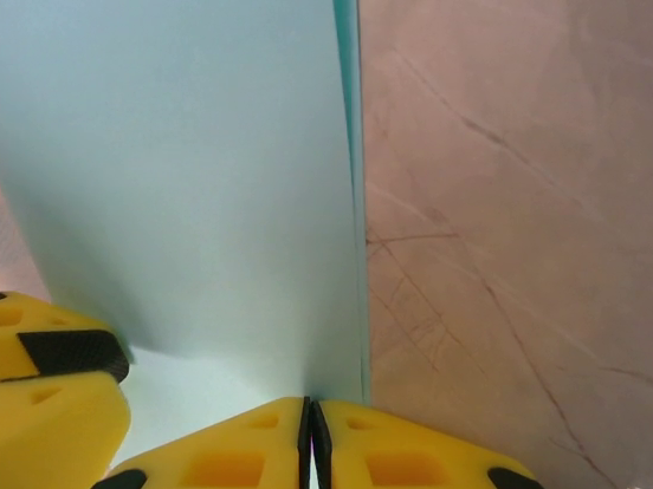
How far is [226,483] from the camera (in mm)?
69

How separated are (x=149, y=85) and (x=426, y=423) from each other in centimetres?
7.4

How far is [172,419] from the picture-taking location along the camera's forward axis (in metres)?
0.129

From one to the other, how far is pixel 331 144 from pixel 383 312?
0.089 feet

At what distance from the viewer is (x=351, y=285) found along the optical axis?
0.074 m

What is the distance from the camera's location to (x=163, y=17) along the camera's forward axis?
71mm

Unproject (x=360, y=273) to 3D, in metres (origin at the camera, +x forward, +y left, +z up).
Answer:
(0.072, -0.005, -0.004)

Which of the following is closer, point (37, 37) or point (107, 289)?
point (37, 37)

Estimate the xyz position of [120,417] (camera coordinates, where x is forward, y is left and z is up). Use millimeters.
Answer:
(99, 45, -38)

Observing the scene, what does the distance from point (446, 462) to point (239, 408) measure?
56 millimetres

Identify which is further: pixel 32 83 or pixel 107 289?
pixel 107 289

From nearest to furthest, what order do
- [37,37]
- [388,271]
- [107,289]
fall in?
[388,271] < [37,37] < [107,289]

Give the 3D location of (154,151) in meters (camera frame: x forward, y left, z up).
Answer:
(0.086, 0.032, 0.017)

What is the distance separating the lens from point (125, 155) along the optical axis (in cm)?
9.1

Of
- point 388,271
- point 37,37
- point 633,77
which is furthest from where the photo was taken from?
point 37,37

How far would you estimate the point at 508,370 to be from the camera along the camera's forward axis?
6.5 cm

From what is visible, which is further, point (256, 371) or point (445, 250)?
point (256, 371)

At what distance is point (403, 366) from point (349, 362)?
0.010 metres

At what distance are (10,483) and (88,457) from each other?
0.054 ft

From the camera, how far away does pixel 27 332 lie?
0.352 feet

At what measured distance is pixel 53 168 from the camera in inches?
4.19

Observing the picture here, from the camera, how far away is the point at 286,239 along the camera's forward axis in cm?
7.7

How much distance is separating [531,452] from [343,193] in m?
0.047
